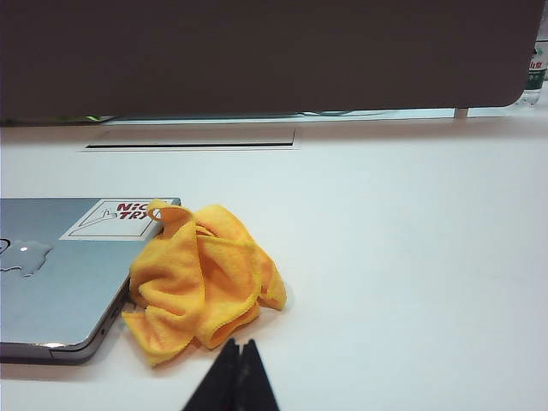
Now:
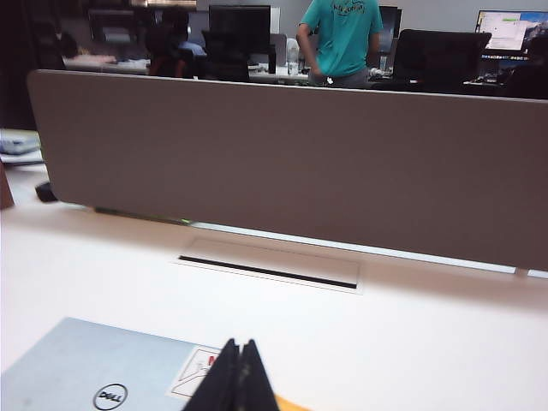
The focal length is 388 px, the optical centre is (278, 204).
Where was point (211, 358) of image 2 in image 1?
[122, 205]
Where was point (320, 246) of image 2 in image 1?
[250, 123]
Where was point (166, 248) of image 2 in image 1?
[74, 142]
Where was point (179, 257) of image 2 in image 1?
[88, 146]
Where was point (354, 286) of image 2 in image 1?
[290, 144]
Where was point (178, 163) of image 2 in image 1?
[71, 41]
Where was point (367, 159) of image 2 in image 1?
out of view
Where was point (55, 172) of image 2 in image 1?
out of view
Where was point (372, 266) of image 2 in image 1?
[308, 129]
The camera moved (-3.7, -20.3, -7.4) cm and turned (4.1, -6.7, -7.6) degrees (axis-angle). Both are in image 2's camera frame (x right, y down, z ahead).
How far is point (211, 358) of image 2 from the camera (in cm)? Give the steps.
Same point in image 1: (122, 205)
Lens distortion: small
Corrected for the turn = (122, 205) rotated by (-4.1, 6.7, 7.6) degrees = (172, 215)
Parallax in y = 215 - 358 = -143 px
Pixels from centre = 215 - 204 = 11 px
Depth = (focal length * move down - pixels from centre * move ahead) / parallax = (388 * (-20.3) - 11 * (-7.4)) / (-143) = (-7876.4 - (-81.4)) / (-143) = -7795 / (-143) = 54.5 cm
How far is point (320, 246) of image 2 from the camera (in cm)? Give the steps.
Same point in image 1: (250, 123)
Lens distortion: small
Corrected for the turn = (250, 123) rotated by (-4.1, 6.7, 7.6) degrees = (304, 152)
Parallax in y = 152 - 246 = -94 px
Pixels from centre = 152 - 204 = -52 px
Depth = (focal length * move down - pixels from centre * move ahead) / parallax = (388 * (-20.3) - (-52) * (-7.4)) / (-94) = (-7876.4 - 384.8) / (-94) = -8261.2 / (-94) = 87.9 cm
